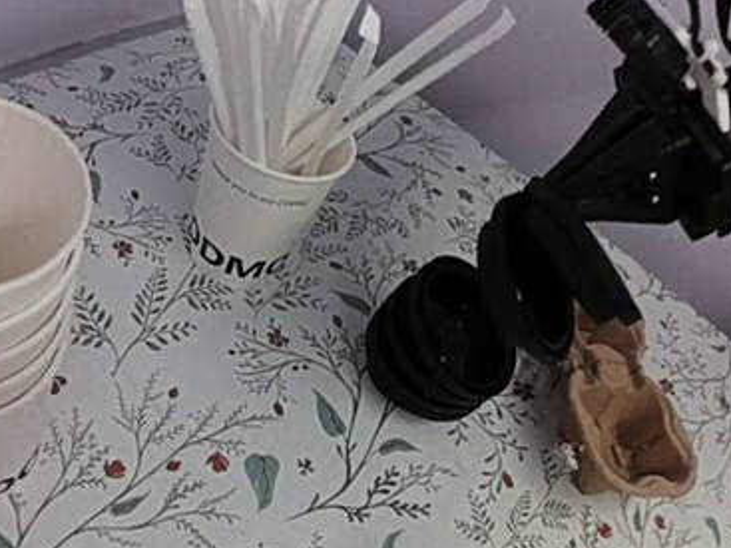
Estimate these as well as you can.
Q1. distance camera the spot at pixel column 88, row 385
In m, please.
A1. Roughly 0.345 metres.

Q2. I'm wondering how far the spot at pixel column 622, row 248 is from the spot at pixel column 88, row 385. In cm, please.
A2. Roughly 59.0 centimetres.

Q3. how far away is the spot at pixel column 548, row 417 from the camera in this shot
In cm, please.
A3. Roughly 46.7 centimetres.

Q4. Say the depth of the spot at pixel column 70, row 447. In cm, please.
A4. Roughly 31.8 centimetres.

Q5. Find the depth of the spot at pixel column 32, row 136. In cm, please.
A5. Roughly 21.3 centimetres.

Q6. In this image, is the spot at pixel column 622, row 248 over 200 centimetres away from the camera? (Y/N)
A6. N.

